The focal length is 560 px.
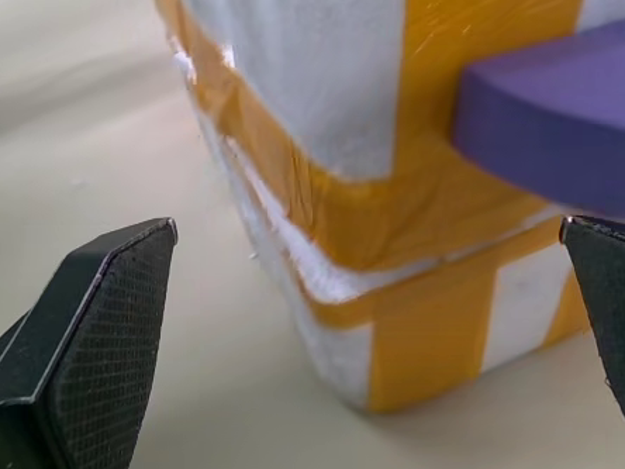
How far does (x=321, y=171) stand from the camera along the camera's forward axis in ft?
0.38

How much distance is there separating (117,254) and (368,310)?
102 mm

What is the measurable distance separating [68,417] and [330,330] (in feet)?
0.41

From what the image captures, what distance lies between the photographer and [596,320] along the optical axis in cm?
9.6

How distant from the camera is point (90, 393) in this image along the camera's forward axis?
66 millimetres

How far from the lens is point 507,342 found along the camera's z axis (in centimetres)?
22.9

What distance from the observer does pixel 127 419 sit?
0.252 ft

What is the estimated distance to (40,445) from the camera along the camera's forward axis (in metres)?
0.06

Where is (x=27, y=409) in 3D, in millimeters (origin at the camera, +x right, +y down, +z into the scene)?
(-29, 18, 56)

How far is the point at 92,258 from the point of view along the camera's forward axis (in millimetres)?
76

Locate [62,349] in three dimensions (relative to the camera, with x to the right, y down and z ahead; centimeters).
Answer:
(-2.8, 1.3, 6.1)

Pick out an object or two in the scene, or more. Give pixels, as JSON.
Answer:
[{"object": "taped box", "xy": [304, 20]}, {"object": "crate", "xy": [418, 323]}, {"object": "beige table", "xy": [24, 120]}]

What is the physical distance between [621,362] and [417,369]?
133 mm

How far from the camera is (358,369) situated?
0.668ft
